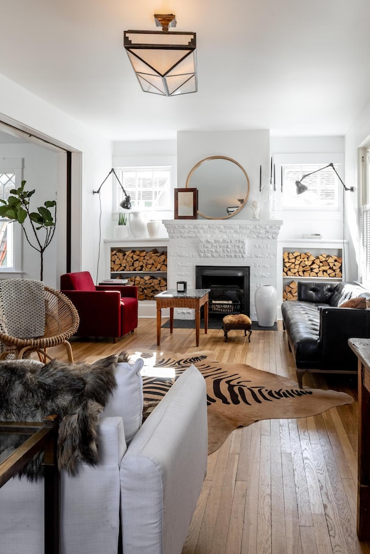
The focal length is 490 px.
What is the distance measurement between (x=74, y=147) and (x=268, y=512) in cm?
562

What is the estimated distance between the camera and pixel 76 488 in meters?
1.31

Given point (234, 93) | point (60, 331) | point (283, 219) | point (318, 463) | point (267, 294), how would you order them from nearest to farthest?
point (318, 463) → point (60, 331) → point (234, 93) → point (267, 294) → point (283, 219)

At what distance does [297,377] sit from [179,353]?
1653mm

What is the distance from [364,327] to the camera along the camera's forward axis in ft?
11.9

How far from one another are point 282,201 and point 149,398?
515 cm

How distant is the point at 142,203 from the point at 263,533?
6.75m

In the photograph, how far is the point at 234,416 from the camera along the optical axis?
10.6 ft

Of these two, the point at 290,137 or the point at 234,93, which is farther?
the point at 290,137

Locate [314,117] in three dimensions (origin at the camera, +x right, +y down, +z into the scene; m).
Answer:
(1.73, -2.15, 6.49)

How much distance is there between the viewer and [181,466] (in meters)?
1.51

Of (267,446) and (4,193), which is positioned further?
(4,193)

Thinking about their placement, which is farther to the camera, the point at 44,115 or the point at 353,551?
the point at 44,115

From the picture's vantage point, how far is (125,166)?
822 cm

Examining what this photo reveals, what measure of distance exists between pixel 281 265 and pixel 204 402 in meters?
5.97

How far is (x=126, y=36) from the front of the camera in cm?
340

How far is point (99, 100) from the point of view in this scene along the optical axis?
580 centimetres

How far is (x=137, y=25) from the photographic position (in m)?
3.80

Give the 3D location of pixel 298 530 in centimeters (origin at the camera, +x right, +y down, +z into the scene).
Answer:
(45, 101, 195)

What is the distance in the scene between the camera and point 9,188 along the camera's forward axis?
8319mm

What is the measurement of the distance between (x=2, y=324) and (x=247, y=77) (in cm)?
339

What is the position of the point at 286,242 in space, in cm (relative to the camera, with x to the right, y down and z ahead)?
(161, -55, 767)

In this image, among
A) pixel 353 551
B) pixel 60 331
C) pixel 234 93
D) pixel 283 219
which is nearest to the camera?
pixel 353 551
